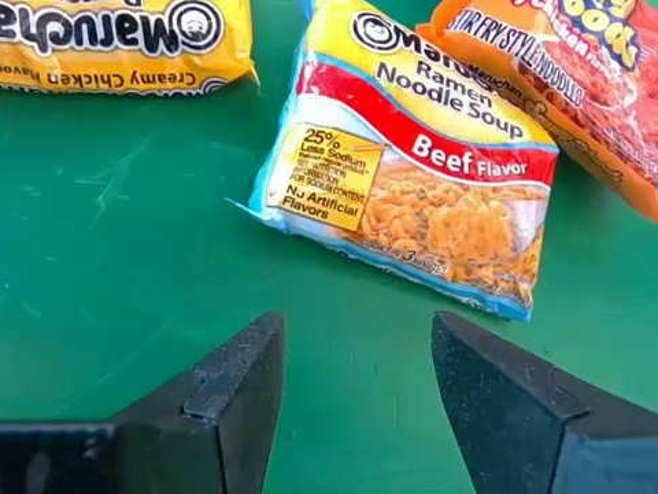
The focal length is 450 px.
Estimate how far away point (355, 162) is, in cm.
16.9
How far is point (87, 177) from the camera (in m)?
0.181
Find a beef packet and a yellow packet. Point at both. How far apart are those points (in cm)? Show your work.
Beef packet: at (425, 192), depth ≈ 17.5 cm
Yellow packet: at (69, 34), depth ≈ 16.8 cm
Difference across the image ≈ 15.0 cm
Depth difference = 17.5 - 16.8 = 0.7 cm
Distance = √(difference across the image² + depth difference²) = √(15.0² + 0.7²) = 15.0 cm
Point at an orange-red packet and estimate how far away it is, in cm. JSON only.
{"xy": [591, 62], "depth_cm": 20.4}
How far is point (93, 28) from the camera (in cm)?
17.0
